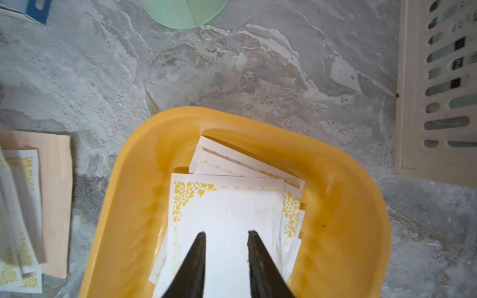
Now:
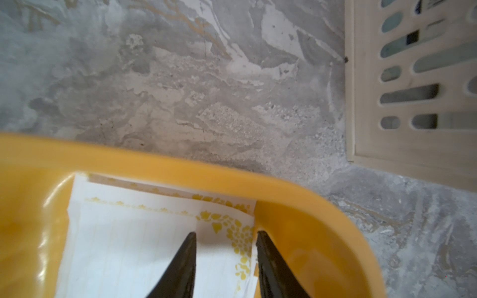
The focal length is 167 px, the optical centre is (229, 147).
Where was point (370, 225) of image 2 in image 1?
[416, 234]
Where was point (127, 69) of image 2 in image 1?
[242, 90]
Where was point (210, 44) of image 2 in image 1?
[294, 79]
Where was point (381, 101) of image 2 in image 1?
[425, 127]
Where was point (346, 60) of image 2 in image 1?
[397, 96]
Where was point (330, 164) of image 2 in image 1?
[378, 173]
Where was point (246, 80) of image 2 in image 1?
[315, 103]
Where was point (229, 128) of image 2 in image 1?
[300, 133]
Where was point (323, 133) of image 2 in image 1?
[373, 148]
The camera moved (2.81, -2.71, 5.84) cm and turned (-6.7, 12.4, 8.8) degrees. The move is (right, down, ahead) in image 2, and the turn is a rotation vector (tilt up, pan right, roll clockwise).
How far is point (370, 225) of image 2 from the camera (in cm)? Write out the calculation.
Same point in image 1: (416, 234)
Lens distortion: small, but non-square pixels can throw off triangulation
Estimated depth ≈ 12.8 cm
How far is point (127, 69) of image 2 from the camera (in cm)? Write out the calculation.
Same point in image 1: (242, 90)
Lens distortion: small, but non-square pixels can throw off triangulation
Estimated depth ≈ 9.7 cm
